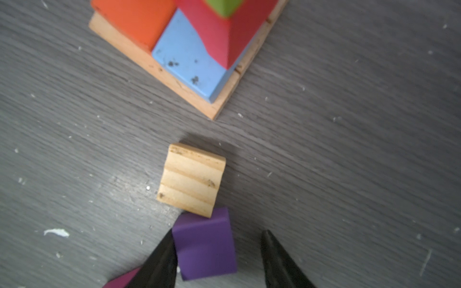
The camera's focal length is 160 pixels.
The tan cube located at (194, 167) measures 1 inch across.
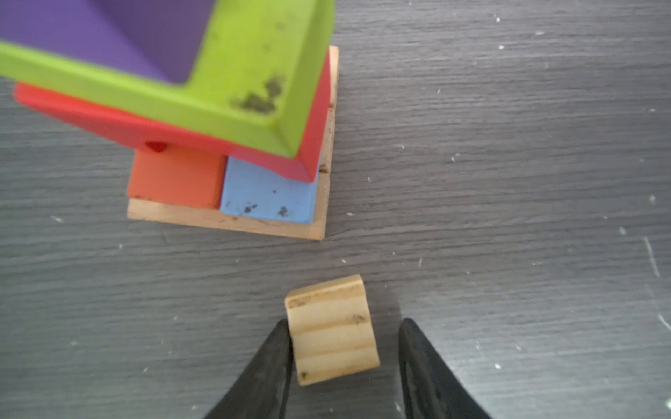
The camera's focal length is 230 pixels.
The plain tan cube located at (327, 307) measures 1 inch across.
